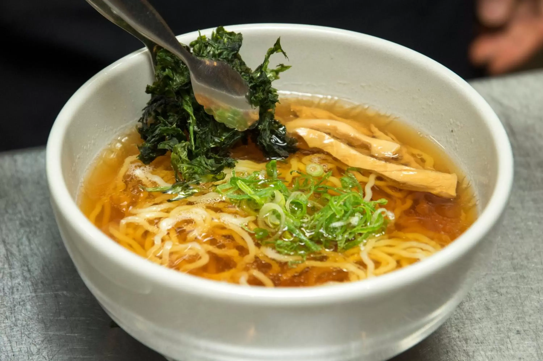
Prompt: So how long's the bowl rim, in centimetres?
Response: 19.5cm

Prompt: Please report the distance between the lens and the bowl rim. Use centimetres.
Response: 31.3cm

